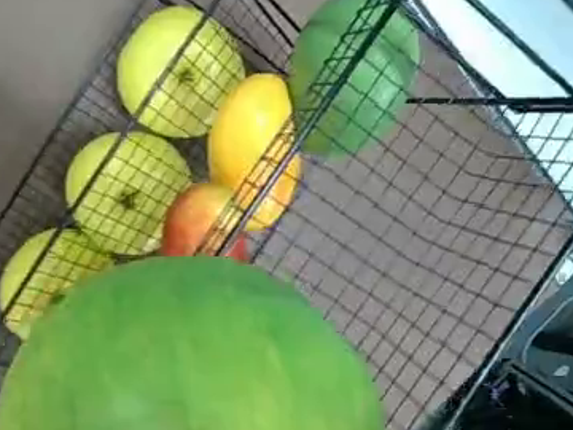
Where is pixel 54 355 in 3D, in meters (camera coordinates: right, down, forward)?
(-0.042, 0.025, 0.107)

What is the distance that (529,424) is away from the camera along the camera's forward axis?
4.747ft

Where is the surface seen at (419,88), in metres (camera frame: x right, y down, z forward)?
(0.140, -0.135, 0.675)

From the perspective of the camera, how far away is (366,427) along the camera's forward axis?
0.382 ft

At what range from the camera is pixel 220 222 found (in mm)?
394

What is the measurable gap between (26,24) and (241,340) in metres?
0.541

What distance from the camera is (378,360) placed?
0.719 m

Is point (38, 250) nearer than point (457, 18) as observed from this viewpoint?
Yes

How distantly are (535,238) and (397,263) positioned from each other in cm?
18.0

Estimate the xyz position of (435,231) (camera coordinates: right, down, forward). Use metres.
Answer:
(0.167, 0.019, 0.713)

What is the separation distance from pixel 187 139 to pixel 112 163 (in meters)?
0.089

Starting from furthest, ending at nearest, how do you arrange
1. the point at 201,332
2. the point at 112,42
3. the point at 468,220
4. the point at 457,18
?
the point at 468,220
the point at 457,18
the point at 112,42
the point at 201,332

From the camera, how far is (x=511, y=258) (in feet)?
2.454

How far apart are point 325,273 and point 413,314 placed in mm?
126

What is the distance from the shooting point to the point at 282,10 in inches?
22.86

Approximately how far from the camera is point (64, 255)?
20.33 inches

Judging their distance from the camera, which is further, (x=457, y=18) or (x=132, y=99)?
(x=457, y=18)

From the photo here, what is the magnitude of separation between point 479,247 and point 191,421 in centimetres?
67.9

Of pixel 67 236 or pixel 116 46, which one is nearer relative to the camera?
pixel 67 236

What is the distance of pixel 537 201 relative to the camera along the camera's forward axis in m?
0.746

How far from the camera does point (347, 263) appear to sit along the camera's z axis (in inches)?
27.00

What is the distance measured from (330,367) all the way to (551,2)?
69.8 centimetres

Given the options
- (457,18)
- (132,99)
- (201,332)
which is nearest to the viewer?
(201,332)
